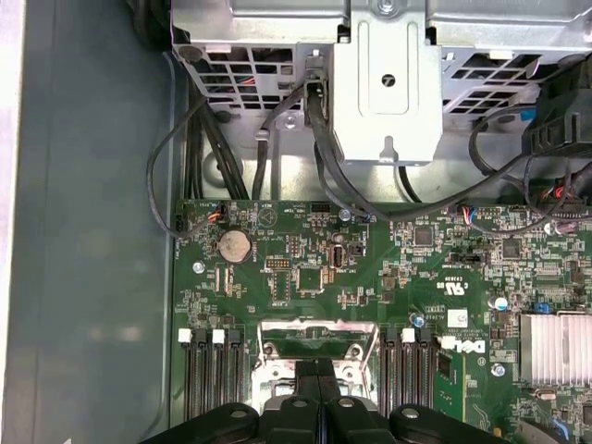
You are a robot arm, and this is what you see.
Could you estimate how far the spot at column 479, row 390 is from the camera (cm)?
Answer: around 23.5 cm
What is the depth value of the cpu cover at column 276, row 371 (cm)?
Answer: around 22.1 cm
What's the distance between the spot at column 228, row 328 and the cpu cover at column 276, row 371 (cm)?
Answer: around 4.1 cm
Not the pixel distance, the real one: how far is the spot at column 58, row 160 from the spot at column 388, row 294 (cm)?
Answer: around 19.3 cm
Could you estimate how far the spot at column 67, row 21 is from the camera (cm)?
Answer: around 11.9 cm
